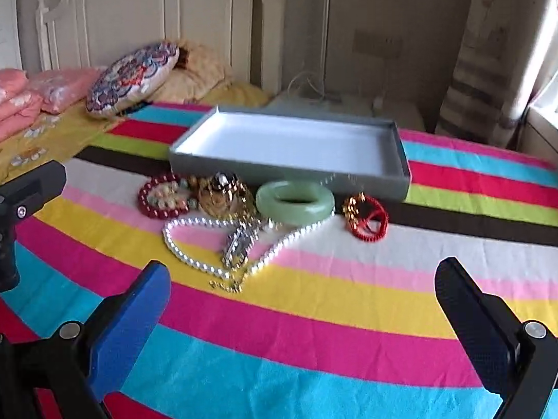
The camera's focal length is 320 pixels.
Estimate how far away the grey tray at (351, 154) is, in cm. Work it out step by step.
Real span: about 30.6 cm
Edges: (181, 136), (405, 160)
Apparent span = sqrt((405 - 181)^2 + (160 - 136)^2) = 225 px
Depth = focal length * real span / apparent span = 320 * 30.6 / 225 = 43.5 cm
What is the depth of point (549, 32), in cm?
44.3
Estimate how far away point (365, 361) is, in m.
0.193
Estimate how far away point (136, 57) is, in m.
0.963
